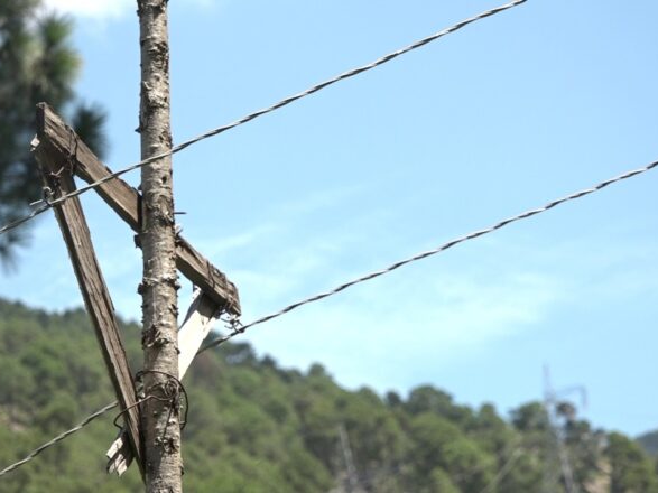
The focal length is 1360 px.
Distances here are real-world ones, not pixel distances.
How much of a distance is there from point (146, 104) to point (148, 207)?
1.61 feet

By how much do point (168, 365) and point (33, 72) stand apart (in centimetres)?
1119

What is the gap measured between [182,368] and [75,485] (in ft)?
150

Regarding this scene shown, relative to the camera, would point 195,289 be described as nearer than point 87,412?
Yes

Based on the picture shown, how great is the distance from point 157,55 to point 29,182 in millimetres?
10459

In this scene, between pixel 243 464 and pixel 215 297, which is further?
pixel 243 464

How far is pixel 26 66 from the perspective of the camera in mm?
16239

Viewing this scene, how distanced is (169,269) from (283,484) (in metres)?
71.7

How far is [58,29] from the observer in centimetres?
1617

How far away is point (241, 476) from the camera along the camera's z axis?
6460 cm

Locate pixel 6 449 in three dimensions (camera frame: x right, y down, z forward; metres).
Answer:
(-12.38, 7.80, 51.92)

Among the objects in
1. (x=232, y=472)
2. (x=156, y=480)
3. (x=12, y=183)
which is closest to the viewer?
(x=156, y=480)

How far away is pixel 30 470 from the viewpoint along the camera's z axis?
5206 centimetres

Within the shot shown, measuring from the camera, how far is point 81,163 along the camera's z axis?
18.6 feet

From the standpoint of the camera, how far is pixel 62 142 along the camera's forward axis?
5.62 meters

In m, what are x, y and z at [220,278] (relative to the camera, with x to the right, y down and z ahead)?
(-0.51, 0.15, 6.36)

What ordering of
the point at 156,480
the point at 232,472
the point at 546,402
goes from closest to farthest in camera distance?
the point at 156,480 → the point at 546,402 → the point at 232,472

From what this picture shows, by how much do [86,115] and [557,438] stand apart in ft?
130

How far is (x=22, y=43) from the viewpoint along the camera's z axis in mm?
16332

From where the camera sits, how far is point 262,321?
20.7ft

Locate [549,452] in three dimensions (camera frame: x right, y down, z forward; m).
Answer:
(9.44, 8.80, 58.51)

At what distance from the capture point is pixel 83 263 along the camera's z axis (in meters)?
5.58
